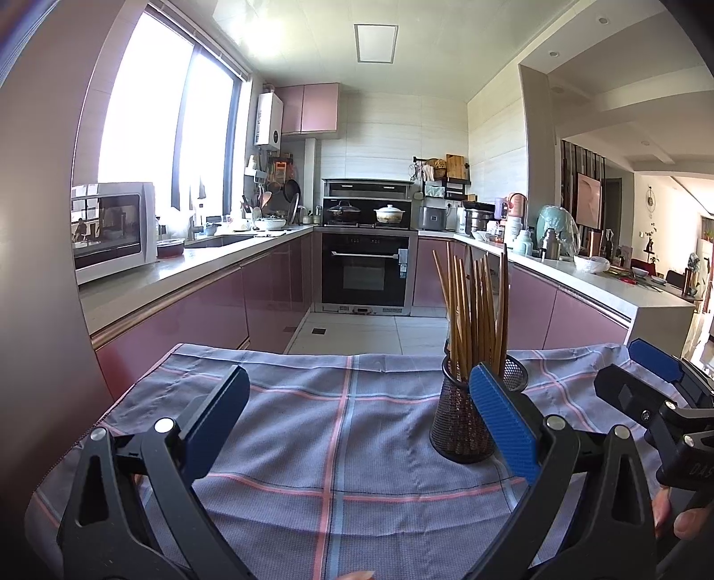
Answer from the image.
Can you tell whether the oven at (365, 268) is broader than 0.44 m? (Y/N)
Y.
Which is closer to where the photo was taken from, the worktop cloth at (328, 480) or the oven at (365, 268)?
Between the oven at (365, 268) and the worktop cloth at (328, 480), the nearer to the camera turns out to be the worktop cloth.
